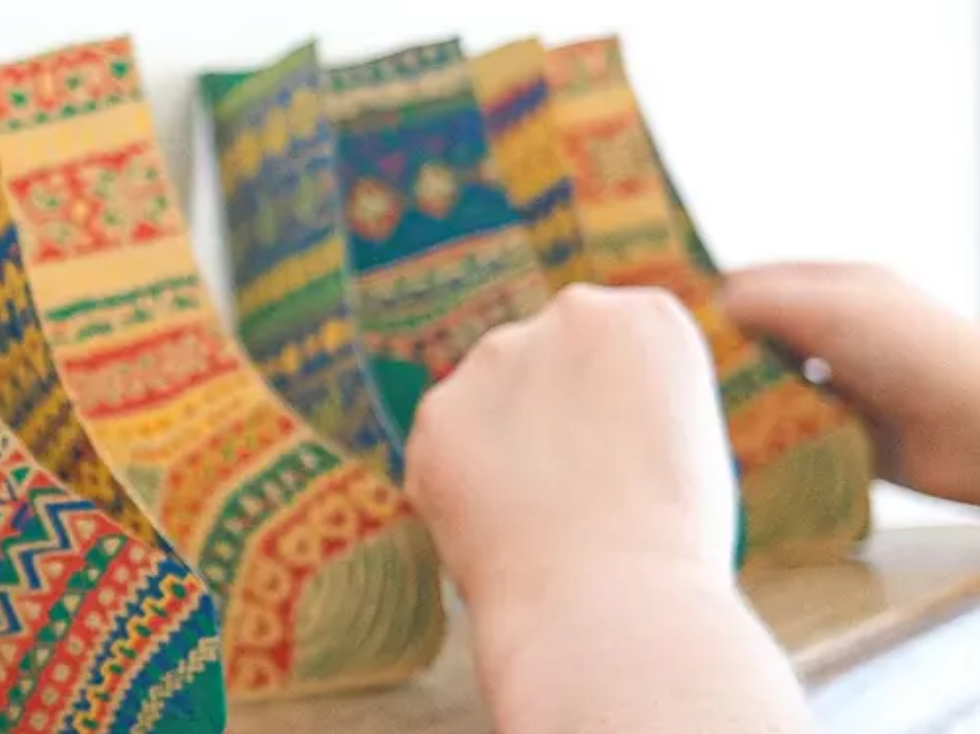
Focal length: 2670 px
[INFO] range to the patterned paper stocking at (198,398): 27.8 in
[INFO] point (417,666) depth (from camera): 27.7 in
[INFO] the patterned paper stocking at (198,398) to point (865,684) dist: 7.6 in
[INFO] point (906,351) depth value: 31.0 in
